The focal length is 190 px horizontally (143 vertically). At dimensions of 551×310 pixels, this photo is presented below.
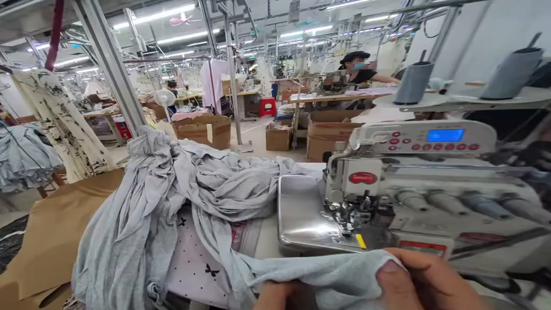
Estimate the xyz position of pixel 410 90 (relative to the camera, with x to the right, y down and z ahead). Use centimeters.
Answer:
(28.9, -19.8, 56.0)

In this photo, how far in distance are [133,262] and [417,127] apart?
561 millimetres

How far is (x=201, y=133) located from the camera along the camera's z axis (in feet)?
6.40

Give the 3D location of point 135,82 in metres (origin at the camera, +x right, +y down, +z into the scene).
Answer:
(-3.726, -2.664, 4.347)

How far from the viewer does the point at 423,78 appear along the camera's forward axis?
544 millimetres

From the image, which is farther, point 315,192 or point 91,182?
point 91,182

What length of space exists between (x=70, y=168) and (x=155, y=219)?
374mm

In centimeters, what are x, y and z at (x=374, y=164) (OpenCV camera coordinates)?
(12.9, 1.7, 33.1)

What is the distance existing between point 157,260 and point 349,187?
0.39 m

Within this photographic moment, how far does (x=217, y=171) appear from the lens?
51.1cm

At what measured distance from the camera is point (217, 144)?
7.095 feet

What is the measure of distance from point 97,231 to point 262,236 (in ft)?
1.19

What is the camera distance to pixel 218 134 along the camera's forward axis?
210.3 cm

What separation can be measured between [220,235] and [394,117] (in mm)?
2212

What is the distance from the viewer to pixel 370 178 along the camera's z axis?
335 mm

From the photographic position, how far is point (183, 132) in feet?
6.50

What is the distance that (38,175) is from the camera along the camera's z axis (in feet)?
3.55

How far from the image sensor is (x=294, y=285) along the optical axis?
256mm

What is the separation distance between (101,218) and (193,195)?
0.23 metres
